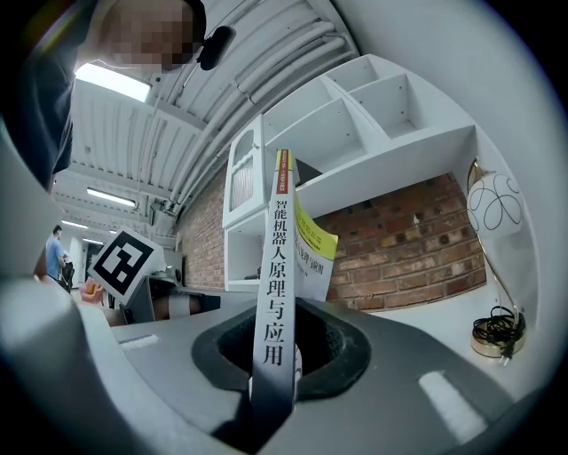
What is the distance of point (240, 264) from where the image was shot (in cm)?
61.8

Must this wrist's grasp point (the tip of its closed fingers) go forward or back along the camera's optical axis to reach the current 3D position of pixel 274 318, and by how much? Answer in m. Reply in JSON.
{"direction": "back", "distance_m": 0.037}

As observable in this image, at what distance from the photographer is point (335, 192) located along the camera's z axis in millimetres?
420

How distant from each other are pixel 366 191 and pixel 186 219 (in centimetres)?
312.7

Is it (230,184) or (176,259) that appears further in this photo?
(176,259)

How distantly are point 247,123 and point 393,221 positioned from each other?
5.288 ft

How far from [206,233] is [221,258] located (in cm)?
57.7

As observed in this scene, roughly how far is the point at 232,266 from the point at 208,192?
1761 millimetres

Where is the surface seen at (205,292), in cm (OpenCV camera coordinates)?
(-8.5, 6.8, 12.6)

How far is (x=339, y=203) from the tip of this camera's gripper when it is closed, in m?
0.473

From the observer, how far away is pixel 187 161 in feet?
4.930

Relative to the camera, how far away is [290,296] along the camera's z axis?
74mm

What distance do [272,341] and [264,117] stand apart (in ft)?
3.185

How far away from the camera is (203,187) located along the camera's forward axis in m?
2.123

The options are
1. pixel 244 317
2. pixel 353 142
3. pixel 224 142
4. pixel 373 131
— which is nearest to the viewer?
pixel 244 317

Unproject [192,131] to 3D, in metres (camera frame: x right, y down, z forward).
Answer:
(-1.133, -1.222, 1.251)

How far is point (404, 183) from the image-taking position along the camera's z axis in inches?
14.75

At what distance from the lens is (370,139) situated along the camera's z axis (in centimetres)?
33.2

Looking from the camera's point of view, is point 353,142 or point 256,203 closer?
point 256,203

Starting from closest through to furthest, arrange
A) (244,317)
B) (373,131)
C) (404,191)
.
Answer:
1. (244,317)
2. (373,131)
3. (404,191)

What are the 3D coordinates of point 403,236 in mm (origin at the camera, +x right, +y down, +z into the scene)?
(463, 27, 420)

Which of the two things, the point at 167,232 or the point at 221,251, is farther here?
the point at 167,232

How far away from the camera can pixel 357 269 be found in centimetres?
51.1

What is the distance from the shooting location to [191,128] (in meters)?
1.218

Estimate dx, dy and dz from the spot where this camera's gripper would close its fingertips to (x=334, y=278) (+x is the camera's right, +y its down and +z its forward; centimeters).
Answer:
(23.3, 16.5, 45.6)

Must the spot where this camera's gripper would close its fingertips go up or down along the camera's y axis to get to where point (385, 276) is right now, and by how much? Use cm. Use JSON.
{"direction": "down", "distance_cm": 13.0}

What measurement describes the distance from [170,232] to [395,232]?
5085mm
